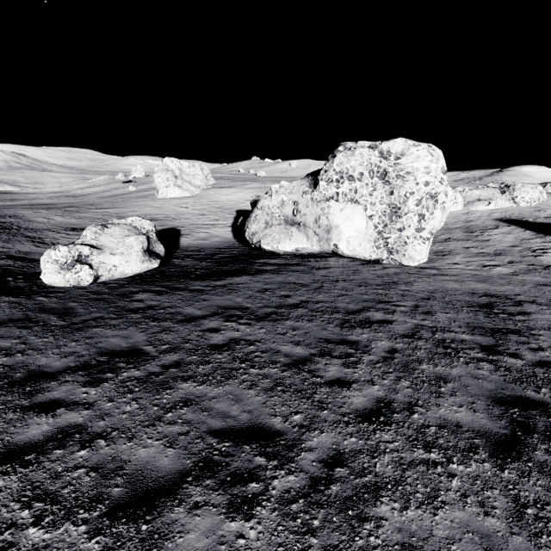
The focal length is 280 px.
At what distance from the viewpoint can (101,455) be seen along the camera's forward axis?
423cm

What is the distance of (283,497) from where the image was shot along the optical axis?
12.4ft

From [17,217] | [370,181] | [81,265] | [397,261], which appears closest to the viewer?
[81,265]

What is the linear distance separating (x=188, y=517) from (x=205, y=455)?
87 cm

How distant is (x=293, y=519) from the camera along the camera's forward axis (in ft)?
11.6

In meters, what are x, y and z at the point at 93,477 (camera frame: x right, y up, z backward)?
(-2.58, -2.86, -3.91)

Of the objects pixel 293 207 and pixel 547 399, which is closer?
pixel 547 399

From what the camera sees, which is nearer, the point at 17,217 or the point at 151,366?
the point at 151,366

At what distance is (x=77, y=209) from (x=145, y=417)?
48.2 meters

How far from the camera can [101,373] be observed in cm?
617

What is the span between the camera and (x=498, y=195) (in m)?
32.5

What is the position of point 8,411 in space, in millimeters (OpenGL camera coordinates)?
(-4814, -2457, -4961)

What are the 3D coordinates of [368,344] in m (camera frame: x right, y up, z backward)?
(2.68, -2.01, -7.98)

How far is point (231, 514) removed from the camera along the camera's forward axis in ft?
11.6

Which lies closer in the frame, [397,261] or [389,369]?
[389,369]

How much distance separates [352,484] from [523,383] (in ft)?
17.7

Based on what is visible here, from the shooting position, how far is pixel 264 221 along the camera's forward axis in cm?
2123

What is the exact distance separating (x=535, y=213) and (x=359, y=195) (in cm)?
2479

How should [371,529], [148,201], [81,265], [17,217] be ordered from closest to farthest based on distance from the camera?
[371,529] → [81,265] → [17,217] → [148,201]

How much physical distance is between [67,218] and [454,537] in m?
43.4

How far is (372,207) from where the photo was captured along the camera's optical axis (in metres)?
15.8

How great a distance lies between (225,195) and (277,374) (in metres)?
50.9

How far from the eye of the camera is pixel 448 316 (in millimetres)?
10141
